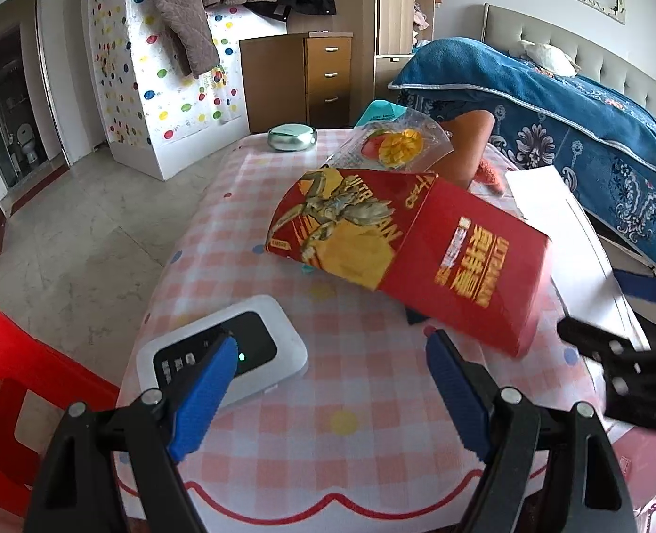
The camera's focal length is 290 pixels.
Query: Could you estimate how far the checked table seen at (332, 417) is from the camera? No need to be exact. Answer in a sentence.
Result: The checked table seen at (332, 417) appears at a camera distance of 13 centimetres.
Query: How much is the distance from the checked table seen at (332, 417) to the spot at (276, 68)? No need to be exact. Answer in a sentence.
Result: Measured point to point, the checked table seen at (332, 417) and the spot at (276, 68) are 148 centimetres apart.
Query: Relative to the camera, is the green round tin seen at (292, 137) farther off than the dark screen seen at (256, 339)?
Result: Yes.
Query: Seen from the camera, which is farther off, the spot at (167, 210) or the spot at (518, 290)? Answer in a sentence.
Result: Looking at the spot at (167, 210) and the spot at (518, 290), the one further back is the spot at (167, 210).
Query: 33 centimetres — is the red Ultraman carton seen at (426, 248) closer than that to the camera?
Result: Yes.
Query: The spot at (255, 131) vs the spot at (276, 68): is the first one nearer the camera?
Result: No.
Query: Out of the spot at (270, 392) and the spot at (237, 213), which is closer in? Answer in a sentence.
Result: For the spot at (270, 392) versus the spot at (237, 213), closer to the camera is the spot at (270, 392).
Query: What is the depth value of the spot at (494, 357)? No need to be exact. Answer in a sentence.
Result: The camera sees the spot at (494, 357) at a depth of 15 centimetres.
